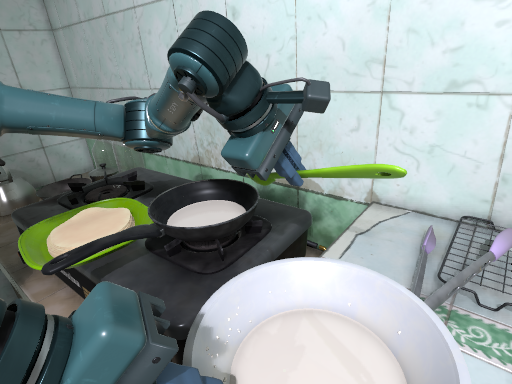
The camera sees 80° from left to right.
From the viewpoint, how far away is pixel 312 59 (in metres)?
0.674

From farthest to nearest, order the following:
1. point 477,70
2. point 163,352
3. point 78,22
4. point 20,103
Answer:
1. point 78,22
2. point 477,70
3. point 20,103
4. point 163,352

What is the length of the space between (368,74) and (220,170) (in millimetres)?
548

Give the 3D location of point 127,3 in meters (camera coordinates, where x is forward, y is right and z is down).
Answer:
(1.001, -0.419, -0.615)

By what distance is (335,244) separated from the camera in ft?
1.852

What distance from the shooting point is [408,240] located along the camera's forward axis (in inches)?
22.03

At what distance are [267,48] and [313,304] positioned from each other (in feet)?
1.976

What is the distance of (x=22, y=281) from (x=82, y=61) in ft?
3.147

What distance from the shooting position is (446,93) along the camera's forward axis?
1.778 ft

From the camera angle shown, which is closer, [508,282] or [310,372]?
[310,372]

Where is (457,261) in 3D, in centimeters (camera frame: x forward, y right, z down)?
(49.7, 32.6, 11.3)

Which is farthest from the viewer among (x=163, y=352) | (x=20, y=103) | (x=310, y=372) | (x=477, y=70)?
(x=477, y=70)

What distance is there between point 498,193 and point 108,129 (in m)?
0.681

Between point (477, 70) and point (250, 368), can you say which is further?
point (477, 70)

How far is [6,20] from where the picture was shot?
4.180ft

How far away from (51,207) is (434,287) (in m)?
0.960

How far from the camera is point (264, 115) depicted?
0.330 m

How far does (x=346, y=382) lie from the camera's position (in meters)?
0.289

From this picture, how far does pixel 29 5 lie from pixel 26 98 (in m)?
1.283

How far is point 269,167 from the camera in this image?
362 millimetres

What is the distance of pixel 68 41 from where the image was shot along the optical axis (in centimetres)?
134.6

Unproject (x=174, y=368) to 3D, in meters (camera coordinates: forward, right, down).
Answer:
(0.218, -0.058, 0.125)
